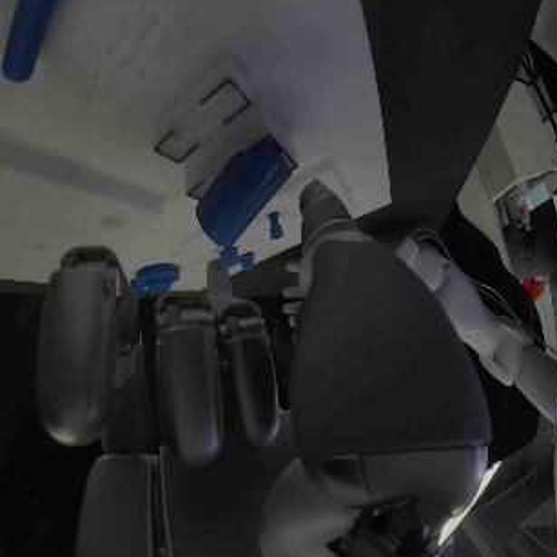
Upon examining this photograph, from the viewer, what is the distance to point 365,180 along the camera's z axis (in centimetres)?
23.3

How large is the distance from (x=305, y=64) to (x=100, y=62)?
9.8 cm

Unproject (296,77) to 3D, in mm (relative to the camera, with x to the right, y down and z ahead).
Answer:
(9, -85, 112)

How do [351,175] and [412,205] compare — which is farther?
[412,205]

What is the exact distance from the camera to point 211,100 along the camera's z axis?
0.100m

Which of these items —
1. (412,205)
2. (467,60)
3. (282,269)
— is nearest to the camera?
(467,60)

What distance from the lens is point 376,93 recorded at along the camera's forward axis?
5.24 inches

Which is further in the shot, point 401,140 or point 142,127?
point 401,140

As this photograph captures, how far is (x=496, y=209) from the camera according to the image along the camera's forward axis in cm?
112.8

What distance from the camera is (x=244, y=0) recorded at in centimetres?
7.3

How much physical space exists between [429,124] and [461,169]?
0.152 metres

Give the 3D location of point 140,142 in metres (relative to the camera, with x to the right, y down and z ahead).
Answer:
(-0.080, -0.063, 0.121)

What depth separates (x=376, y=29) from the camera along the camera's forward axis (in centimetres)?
9.3

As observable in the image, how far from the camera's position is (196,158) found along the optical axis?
0.133m

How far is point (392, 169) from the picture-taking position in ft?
0.742

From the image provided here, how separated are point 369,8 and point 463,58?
0.090 m

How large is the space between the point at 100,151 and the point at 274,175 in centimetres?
10.5

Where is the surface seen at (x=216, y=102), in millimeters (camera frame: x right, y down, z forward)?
(-29, -66, 102)

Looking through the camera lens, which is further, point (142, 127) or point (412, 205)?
point (412, 205)

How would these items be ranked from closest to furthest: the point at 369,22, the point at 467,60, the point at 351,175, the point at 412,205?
the point at 369,22
the point at 467,60
the point at 351,175
the point at 412,205

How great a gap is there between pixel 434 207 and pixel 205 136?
1.360ft

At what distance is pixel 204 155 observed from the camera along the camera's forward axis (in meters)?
0.131

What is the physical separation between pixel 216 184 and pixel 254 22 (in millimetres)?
76
